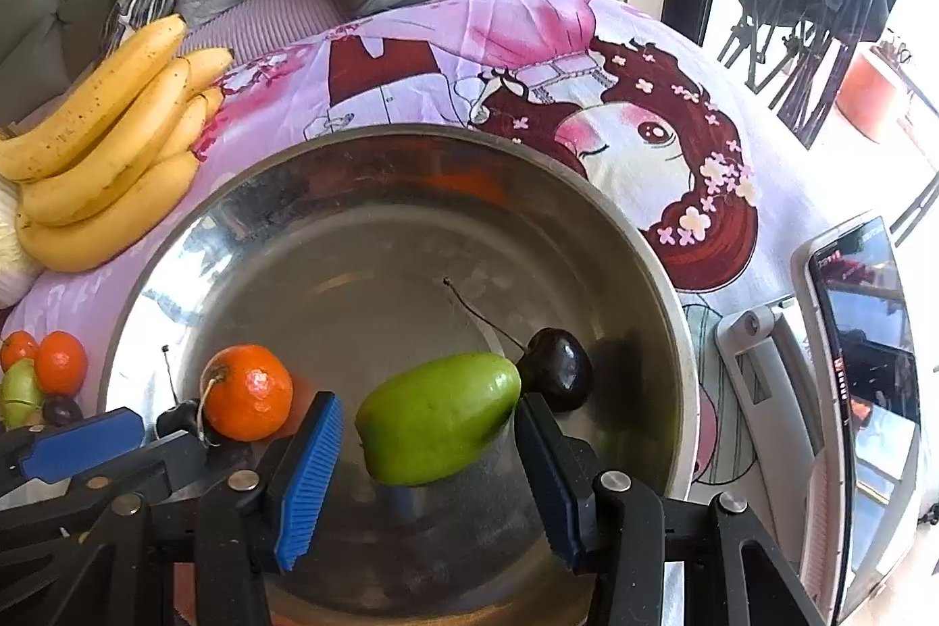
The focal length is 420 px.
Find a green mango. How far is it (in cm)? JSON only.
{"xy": [433, 417], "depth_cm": 11.6}
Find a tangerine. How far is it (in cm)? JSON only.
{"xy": [245, 387], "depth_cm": 13.6}
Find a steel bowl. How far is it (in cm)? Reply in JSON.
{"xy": [323, 256], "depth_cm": 19.5}
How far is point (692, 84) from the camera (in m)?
0.212
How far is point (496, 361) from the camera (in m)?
0.126
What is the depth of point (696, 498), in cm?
11.4
